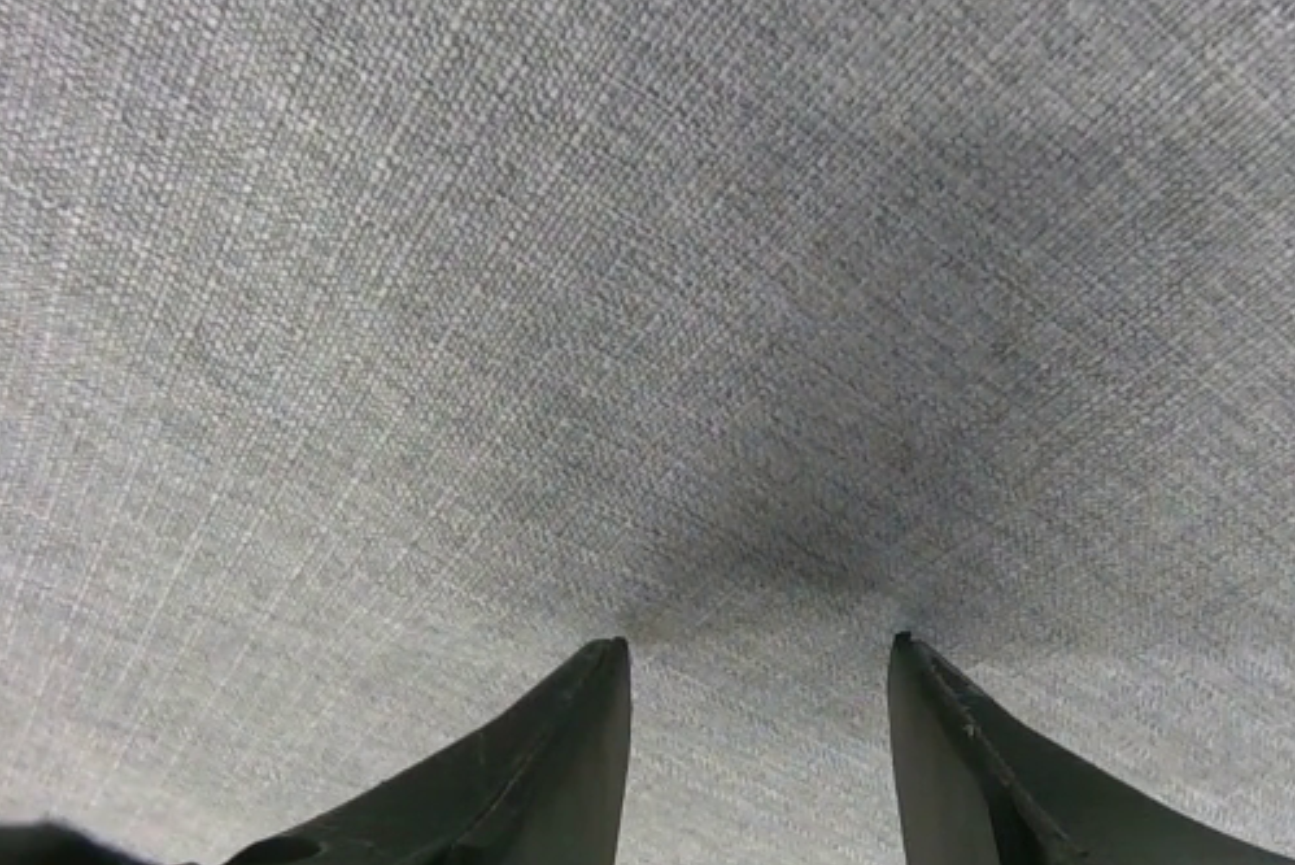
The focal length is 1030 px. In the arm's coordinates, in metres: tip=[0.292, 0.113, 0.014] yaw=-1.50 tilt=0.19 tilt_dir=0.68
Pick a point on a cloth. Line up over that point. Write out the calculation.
Cloth: at (442, 292)
Going straight down, the gripper lands at: (759, 635)
Gap right in the image ≈ -0.036 m
Gap up in the image ≈ 0.057 m
Image right, in the arm's axes = (cos(yaw), sin(yaw)) = (cos(-1.50), sin(-1.50)) = (0.071, -0.997)
Image up, in the arm's axes = (-sin(yaw), cos(yaw)) = (0.997, 0.071)
Move = gap right × image right + gap up × image up = -0.036 × (0.071, -0.997) + 0.057 × (0.997, 0.071) = (0.054, 0.040) m
Target = tip + move = (0.292, 0.113) + (0.054, 0.040) = (0.346, 0.153) m
Length of the move = √(0.054² + 0.040²) = 0.067 m
Lined up before moving (within 0.02 m)? 0.067 ≥ 0.02, so no
